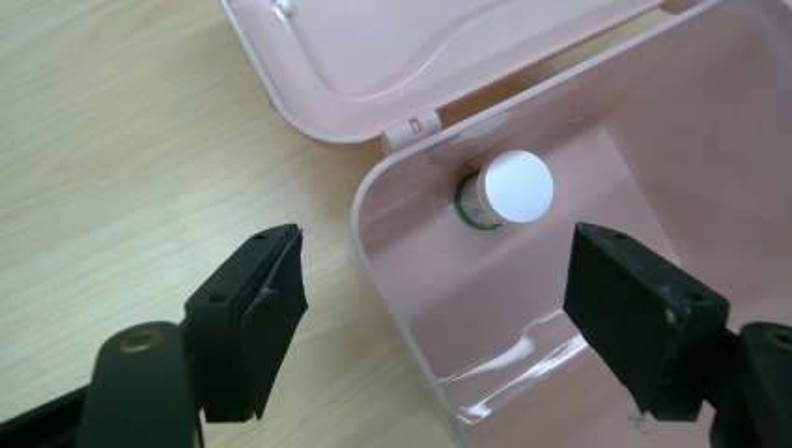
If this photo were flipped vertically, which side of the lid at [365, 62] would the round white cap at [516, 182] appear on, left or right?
right
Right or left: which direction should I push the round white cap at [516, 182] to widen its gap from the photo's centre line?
right
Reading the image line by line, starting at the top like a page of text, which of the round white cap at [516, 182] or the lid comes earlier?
the lid
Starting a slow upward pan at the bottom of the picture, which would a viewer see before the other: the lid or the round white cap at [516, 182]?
the round white cap
